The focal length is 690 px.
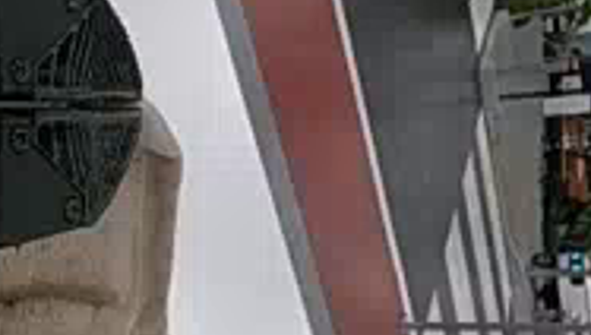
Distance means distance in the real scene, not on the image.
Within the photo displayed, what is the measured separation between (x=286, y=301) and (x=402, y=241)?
11.143 ft

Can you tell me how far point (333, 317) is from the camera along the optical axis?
112.63 inches

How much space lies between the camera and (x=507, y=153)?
7.501 meters

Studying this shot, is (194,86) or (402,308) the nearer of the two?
(194,86)

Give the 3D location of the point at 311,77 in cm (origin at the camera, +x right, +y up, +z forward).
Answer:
(7.0, 36.8, 276.9)

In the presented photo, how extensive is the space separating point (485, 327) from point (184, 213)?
322.2 centimetres

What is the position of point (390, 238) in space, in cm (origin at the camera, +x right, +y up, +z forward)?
(51.1, -37.2, 364.7)

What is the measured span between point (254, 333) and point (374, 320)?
295.2 centimetres

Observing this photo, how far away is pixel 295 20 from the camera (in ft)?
8.740

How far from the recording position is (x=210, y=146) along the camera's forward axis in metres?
0.432

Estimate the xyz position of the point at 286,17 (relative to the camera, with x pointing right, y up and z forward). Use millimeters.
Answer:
(-31, 572, 2583)

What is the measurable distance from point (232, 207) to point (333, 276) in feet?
8.117

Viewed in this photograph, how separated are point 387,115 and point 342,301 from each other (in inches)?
46.96

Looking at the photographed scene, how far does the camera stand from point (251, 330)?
466 mm

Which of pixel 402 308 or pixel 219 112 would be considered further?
pixel 402 308

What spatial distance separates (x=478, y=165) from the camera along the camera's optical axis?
6.109 m

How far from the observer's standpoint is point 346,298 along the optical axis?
3022mm

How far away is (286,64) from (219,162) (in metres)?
2.152

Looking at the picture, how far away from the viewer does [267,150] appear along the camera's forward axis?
2.377 m

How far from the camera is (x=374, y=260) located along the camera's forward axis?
3.377 meters
